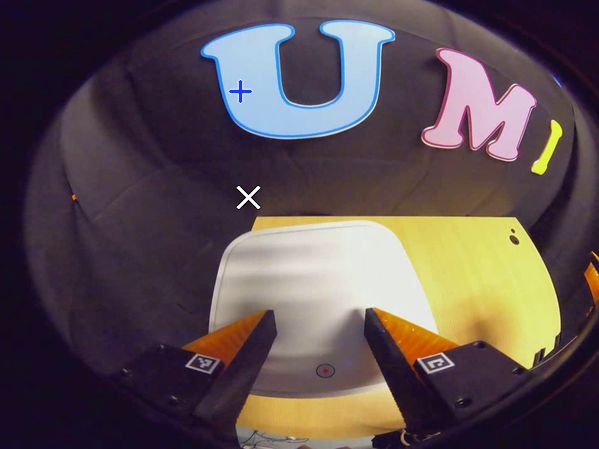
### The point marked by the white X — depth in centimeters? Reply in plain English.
I'd say 53.5 centimetres.

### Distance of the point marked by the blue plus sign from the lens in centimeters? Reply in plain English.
Looks like 26.7 centimetres.

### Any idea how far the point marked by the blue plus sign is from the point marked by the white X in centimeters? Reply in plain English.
Somewhere around 32.5 centimetres.

